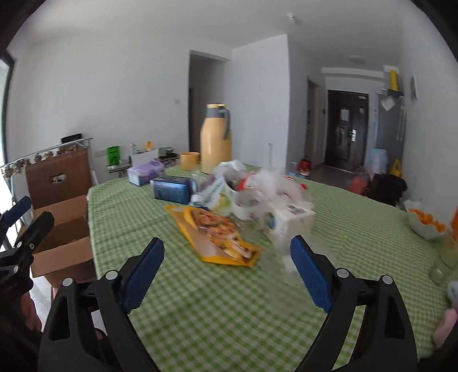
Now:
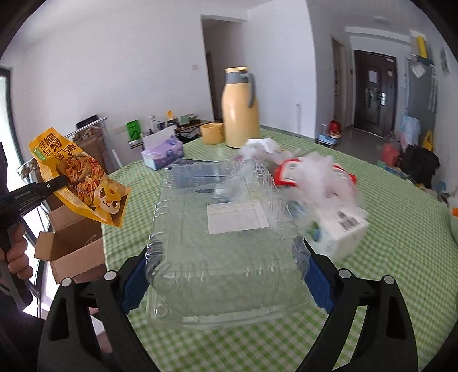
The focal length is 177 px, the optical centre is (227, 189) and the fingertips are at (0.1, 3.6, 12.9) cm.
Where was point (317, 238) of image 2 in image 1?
[273, 226]
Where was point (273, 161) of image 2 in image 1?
[240, 178]
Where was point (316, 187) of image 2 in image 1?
[269, 188]
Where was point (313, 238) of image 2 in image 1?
[270, 227]
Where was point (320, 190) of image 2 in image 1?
[273, 190]
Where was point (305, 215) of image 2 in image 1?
[262, 210]
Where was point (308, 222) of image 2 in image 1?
[265, 214]
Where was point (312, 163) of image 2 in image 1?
[266, 173]
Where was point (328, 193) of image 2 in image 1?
[279, 192]
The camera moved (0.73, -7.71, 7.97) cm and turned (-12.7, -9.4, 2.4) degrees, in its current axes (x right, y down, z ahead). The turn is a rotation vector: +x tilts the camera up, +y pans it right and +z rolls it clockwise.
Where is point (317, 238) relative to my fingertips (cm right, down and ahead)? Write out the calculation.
In image 1: (273, 226)
Lens distortion: too large to triangulate
Depth by eye ~ 22.5 cm
Right of the camera ~ 12.9 cm
Down from the camera ~ 7.1 cm
From the fingertips = (right, down, depth) - fingertips = (12.9, 7.1, 22.5) - (0.1, 3.6, 12.9) = (12.8, 3.5, 9.6) cm
Between the fingers? no
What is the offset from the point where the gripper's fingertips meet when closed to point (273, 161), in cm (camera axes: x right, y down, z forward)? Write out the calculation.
In image 1: (240, 178)
Lens distortion: small
With the camera's turn undone = (240, 178) rotated by (12.7, 9.4, -2.4) degrees = (270, 135)
Disparity in y = 135 - 161 = -26 px
Pixels from centre = 135 - 189 = -54 px
Depth = (focal length * move down - pixels from centre * move ahead) / disparity = (177 * (-7.71) - (-54) * 7.97) / (-26) = (-1364.67 - (-430.38)) / (-26) = -934.29 / (-26) = 35.9 cm
Right of the camera ~ 9.6 cm
Down from the camera ~ -5.9 cm
From the fingertips = (right, down, depth) - fingertips = (9.6, -5.9, 35.9) - (0.1, 3.6, 12.9) = (9.5, -9.5, 23.0) cm
Between the fingers? no
